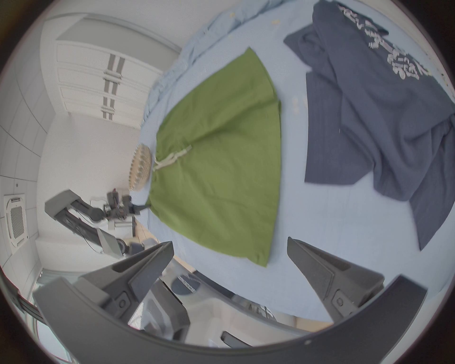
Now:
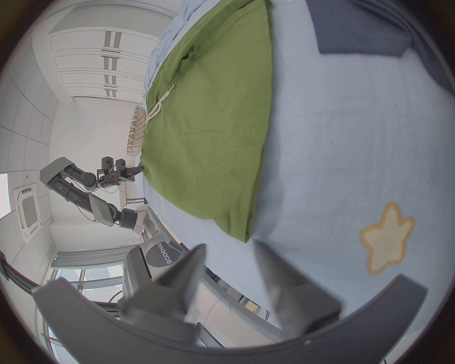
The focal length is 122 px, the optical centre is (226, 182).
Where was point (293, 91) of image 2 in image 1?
[284, 201]
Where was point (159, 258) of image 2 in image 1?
[183, 289]
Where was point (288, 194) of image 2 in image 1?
[279, 250]
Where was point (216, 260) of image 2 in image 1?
[237, 284]
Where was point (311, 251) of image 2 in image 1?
[290, 273]
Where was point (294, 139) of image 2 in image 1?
[282, 226]
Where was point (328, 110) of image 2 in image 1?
[299, 215]
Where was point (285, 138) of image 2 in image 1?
[278, 225]
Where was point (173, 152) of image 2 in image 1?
[197, 210]
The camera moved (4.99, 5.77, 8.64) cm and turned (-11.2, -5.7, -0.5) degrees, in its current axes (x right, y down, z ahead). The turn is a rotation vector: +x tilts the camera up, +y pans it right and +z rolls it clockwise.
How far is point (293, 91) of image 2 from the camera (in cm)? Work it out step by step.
In image 1: (284, 201)
Lens distortion: too large to triangulate
Estimated depth ≈ 6.4 cm
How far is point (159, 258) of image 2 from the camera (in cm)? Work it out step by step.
In image 1: (183, 289)
Lens distortion: too large to triangulate
Estimated depth ≈ 19.3 cm
